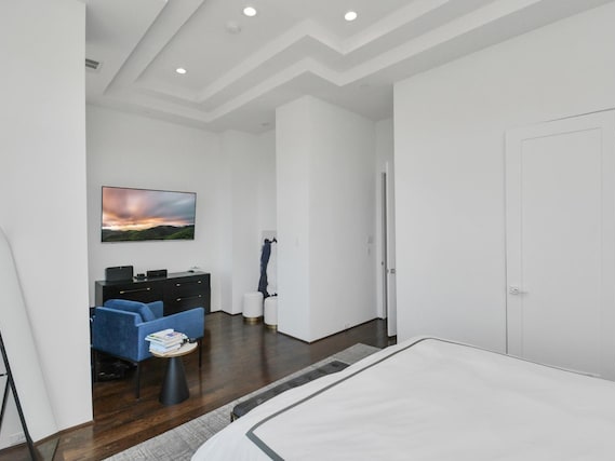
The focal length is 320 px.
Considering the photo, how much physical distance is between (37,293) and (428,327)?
3.48m

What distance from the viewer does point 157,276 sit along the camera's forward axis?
4.68 metres

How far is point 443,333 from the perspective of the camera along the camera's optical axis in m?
3.31

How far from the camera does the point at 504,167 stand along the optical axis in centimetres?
293

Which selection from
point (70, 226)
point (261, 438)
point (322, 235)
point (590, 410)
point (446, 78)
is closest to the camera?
point (261, 438)

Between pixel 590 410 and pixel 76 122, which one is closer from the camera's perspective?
pixel 590 410

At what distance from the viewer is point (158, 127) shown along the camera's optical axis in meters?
4.96

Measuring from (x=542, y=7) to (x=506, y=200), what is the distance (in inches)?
58.7

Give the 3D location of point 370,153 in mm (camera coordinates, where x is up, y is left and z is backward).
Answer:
(1218, -985, -5072)

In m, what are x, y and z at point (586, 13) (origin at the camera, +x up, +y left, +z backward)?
(1.68, -2.15, -2.55)

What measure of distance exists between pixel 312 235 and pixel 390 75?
6.76ft

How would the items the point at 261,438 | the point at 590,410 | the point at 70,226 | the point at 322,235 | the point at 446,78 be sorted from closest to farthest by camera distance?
the point at 261,438 → the point at 590,410 → the point at 70,226 → the point at 446,78 → the point at 322,235

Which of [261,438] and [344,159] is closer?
[261,438]

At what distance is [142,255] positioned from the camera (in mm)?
4774

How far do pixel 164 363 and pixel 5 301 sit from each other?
6.33 feet

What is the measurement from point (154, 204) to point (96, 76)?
6.14 feet

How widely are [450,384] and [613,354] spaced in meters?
1.79

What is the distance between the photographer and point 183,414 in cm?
252

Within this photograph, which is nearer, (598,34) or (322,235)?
(598,34)

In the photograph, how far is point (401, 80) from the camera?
3646mm

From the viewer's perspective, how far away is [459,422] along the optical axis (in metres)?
1.29

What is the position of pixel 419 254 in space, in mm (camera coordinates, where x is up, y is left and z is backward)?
(-257, -1213, -3497)

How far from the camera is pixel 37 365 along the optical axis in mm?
2013
